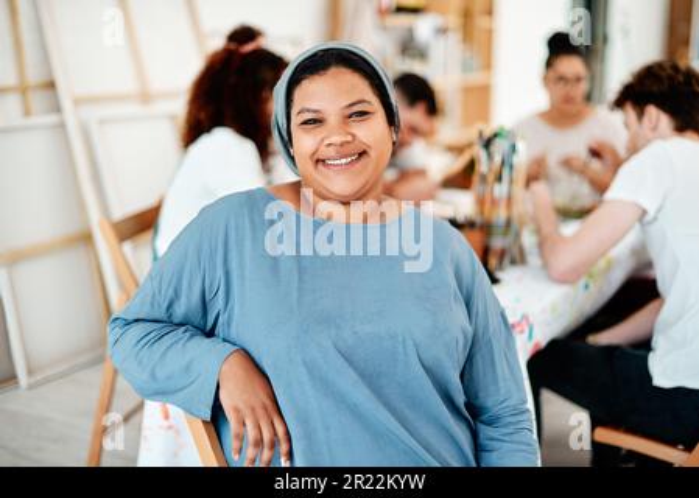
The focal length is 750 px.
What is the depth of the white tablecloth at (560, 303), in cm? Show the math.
Edges: (506, 317), (649, 261)
Real size ≈ 32.7 cm
Apparent size = √((649 − 506)² + (317 − 261)²) = 154 px
Depth = focal length × real size / apparent size = 750 × 32.7 / 154 = 159.3 cm
